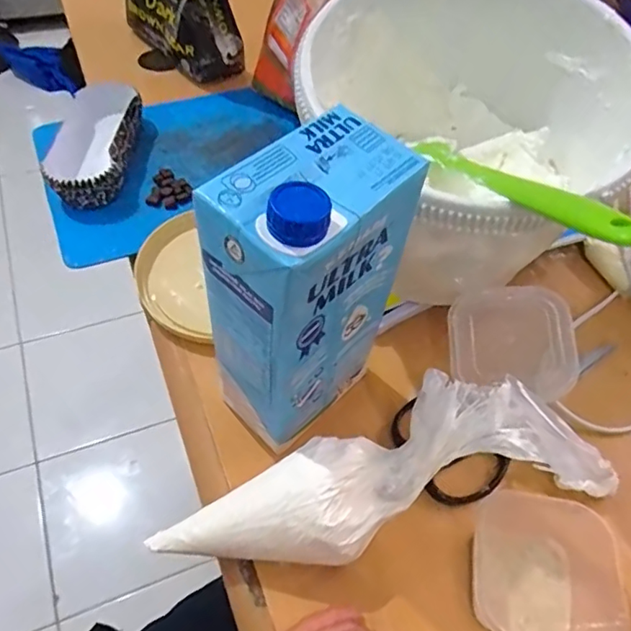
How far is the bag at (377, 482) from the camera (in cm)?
30.4
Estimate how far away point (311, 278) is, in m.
0.275
